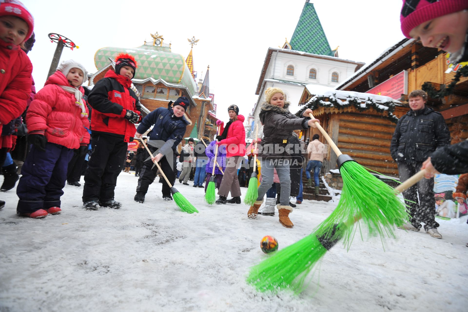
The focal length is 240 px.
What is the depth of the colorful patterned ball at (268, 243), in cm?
183.0
